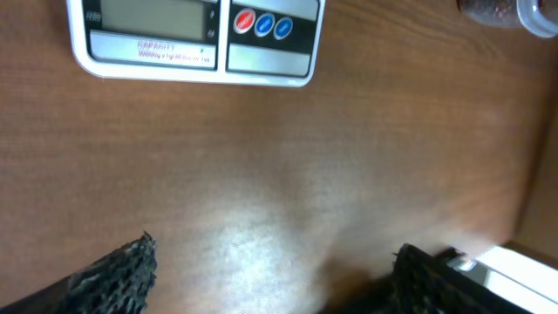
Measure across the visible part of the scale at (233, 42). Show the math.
Physical size: about 15.1 cm
Edge pixels: (72, 43), (317, 43)
Size in the image = 317 - 72 = 245 px
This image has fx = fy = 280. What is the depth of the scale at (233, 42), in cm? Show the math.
Distance from the camera = focal length * physical size / size in the image = 280 * 15.1 / 245 = 17.3 cm
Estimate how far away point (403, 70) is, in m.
0.30
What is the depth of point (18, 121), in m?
0.14
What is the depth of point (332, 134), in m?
0.27
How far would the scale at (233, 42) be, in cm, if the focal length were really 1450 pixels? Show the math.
Distance from the camera = focal length * physical size / size in the image = 1450 * 15.1 / 245 = 89.4 cm
